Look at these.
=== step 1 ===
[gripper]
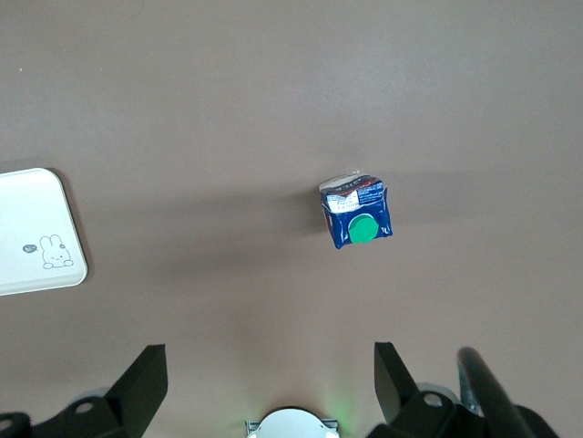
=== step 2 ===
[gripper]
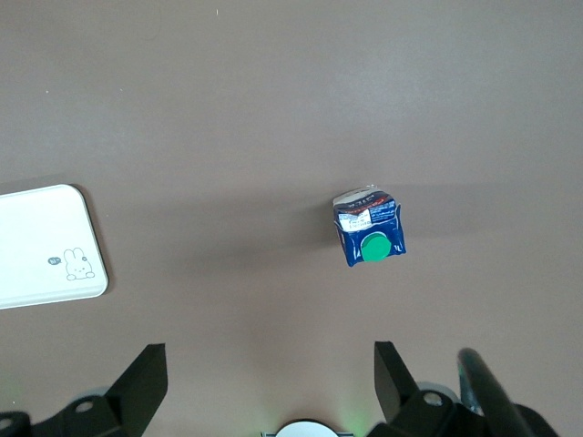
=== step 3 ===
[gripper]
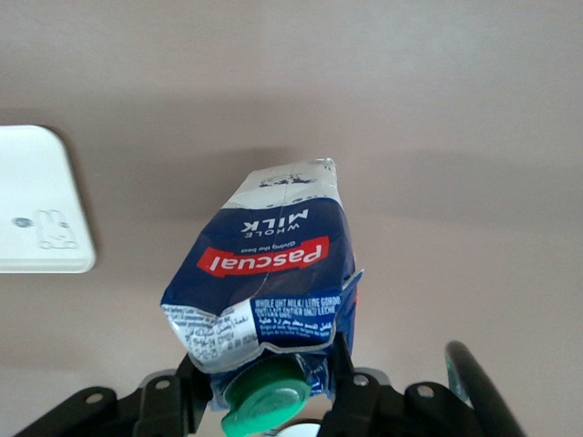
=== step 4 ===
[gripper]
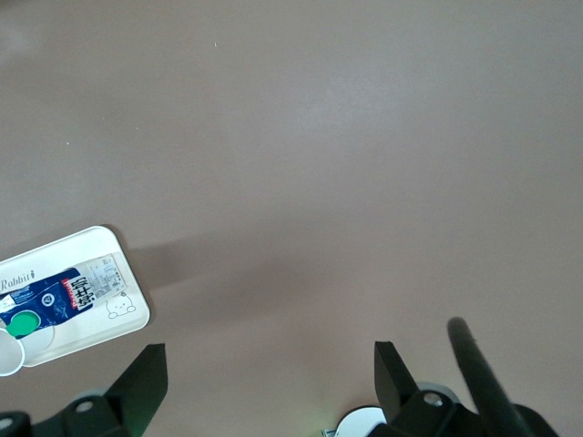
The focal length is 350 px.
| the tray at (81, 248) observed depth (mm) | 672 |
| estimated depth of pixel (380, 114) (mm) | 623 |
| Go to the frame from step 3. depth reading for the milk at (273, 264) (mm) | 142 |
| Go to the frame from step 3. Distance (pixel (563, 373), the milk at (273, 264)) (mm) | 647 |
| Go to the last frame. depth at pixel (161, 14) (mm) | 603 |
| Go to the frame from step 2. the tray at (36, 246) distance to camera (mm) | 668 |
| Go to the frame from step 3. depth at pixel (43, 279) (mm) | 560 |
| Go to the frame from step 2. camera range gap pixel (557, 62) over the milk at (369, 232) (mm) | 118 |
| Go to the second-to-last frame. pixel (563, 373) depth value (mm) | 559 |
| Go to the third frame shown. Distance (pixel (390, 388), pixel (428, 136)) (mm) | 376 |
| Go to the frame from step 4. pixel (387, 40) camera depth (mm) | 601 |
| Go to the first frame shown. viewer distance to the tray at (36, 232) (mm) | 636 |
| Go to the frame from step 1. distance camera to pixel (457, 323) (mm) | 642 |
